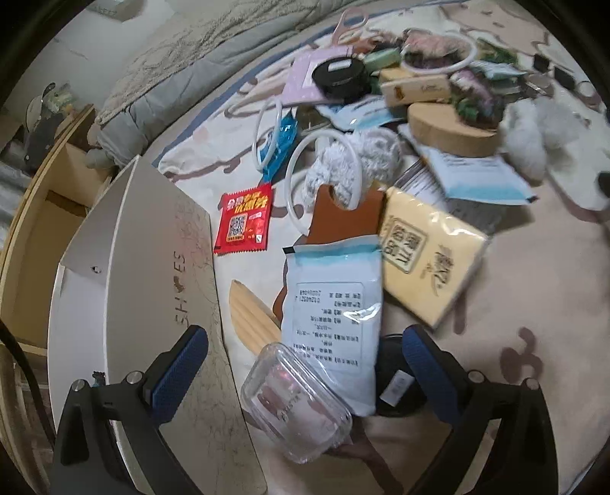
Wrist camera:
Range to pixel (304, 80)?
about 176 millimetres
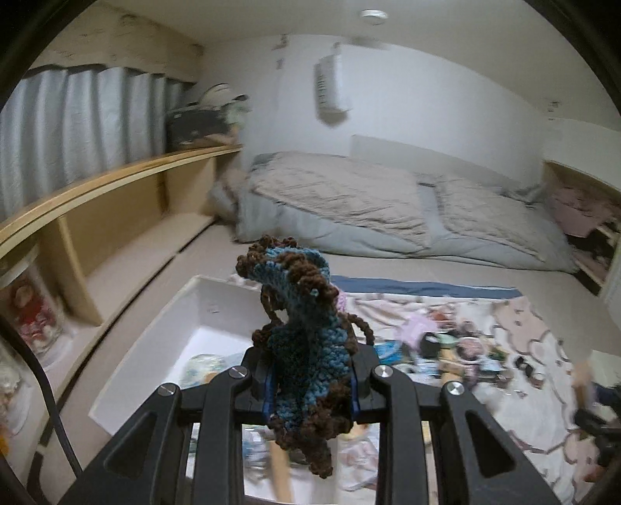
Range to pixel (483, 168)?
about 1041 millimetres
